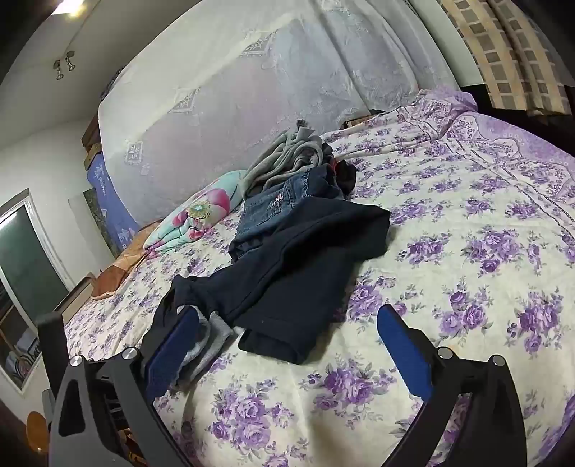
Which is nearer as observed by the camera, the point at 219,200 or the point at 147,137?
the point at 219,200

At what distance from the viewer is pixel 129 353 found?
6.3cm

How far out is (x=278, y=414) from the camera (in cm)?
13.2

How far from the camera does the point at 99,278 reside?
2.563 ft

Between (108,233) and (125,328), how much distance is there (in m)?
1.68

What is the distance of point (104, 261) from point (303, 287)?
2.01 m

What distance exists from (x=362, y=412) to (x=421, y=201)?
30.3cm

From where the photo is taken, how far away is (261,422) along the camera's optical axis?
12.9cm

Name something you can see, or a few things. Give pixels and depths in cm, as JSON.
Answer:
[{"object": "pants", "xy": [288, 273], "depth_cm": 25.5}]

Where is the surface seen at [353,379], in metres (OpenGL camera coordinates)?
(0.047, -0.098, -0.135)

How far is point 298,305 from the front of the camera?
0.666ft

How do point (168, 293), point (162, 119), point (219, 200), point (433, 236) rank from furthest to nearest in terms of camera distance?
1. point (162, 119)
2. point (219, 200)
3. point (168, 293)
4. point (433, 236)

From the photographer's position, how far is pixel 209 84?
2.549 feet

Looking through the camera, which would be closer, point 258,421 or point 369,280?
point 258,421

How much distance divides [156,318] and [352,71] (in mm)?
935

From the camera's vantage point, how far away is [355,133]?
704mm

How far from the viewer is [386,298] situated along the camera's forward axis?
0.627 ft

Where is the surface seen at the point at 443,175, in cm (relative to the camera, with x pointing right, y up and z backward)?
(29.3, 13.1, -33.1)
